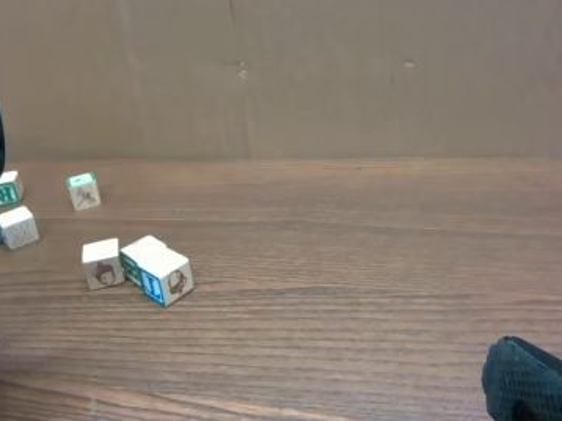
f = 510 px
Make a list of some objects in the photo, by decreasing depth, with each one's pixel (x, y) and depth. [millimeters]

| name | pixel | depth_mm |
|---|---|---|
| white toy block | [83, 192] | 571 |
| white toy block | [102, 267] | 429 |
| white toy block | [131, 255] | 425 |
| white toy block | [167, 275] | 396 |

